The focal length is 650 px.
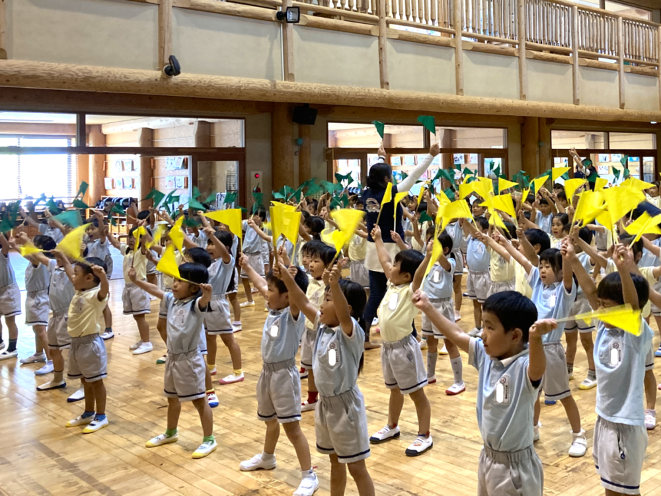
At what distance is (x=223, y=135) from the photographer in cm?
1030

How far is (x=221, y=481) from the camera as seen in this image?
136 inches

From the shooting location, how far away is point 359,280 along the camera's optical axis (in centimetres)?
753

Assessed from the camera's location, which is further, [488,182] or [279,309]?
[488,182]

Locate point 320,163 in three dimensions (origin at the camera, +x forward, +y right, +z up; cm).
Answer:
(1104, -17, 144)

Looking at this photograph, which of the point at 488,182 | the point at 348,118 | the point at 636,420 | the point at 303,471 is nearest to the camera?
the point at 636,420

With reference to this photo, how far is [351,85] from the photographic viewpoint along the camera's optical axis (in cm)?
928

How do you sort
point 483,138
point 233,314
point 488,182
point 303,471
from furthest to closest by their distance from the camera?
point 483,138 > point 233,314 > point 488,182 > point 303,471

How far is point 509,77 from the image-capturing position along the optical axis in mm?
11219

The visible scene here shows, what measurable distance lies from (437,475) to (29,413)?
9.86ft

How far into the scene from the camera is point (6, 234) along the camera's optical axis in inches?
245

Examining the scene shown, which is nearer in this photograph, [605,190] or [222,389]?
[605,190]

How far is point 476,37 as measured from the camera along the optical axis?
416 inches

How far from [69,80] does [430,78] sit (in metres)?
5.44

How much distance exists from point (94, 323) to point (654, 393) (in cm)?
357

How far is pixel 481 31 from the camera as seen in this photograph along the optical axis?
10820mm

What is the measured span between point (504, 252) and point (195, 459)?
213 cm

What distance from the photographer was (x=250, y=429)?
4.23 metres

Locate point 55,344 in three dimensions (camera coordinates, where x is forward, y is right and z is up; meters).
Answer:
(5.18, -2.18, -0.76)

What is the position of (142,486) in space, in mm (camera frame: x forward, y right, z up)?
(3436, -989, -1253)

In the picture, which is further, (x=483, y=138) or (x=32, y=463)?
(x=483, y=138)

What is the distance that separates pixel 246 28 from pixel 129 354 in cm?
446

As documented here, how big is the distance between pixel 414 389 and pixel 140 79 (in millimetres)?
5286
